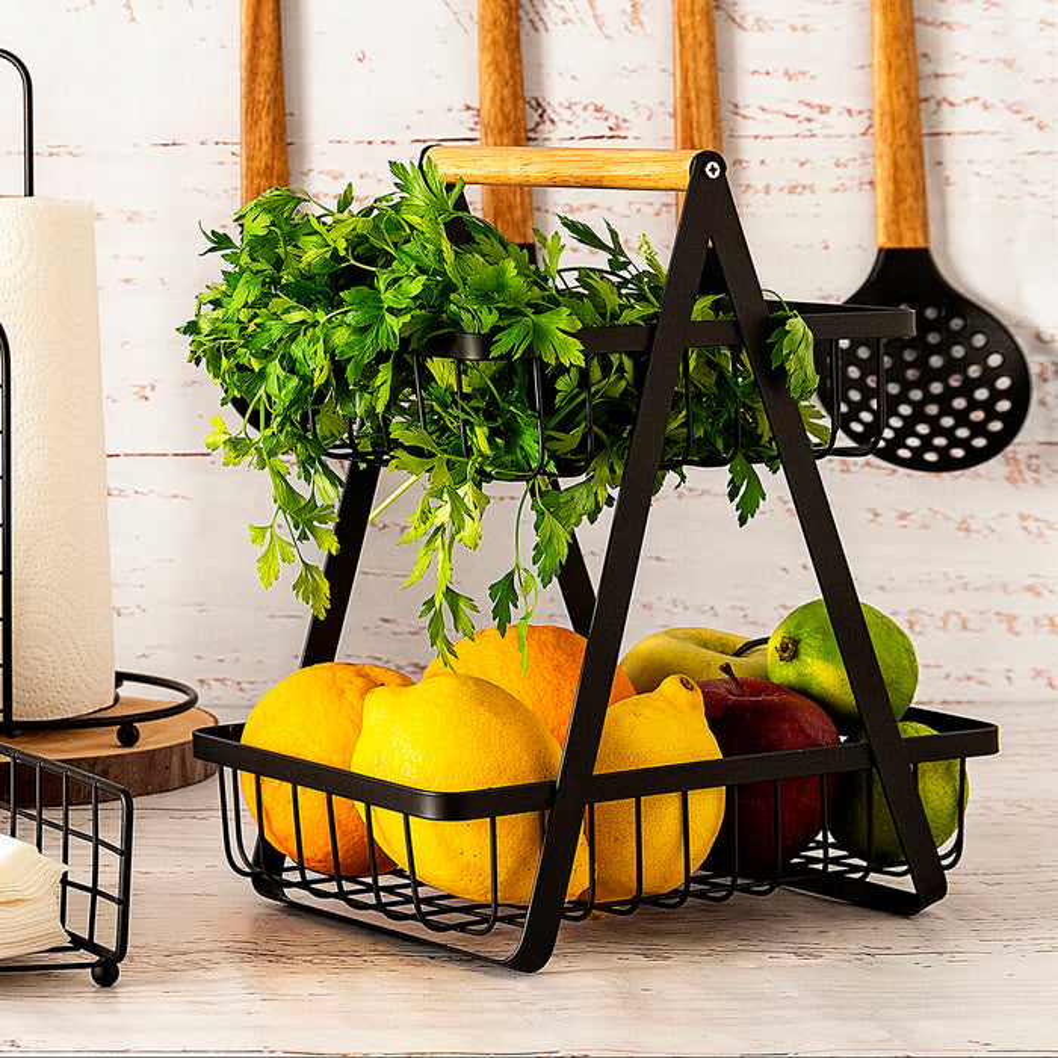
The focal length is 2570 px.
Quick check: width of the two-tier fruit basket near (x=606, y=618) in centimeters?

Approx. 29.2 cm.

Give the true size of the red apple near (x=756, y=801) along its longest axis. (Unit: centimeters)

Approx. 8.5 cm.

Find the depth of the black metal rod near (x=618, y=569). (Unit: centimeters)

Approx. 103.9 cm.

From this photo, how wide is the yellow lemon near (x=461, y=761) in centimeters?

Approx. 9.9 cm.

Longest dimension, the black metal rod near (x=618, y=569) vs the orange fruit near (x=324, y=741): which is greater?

The black metal rod.

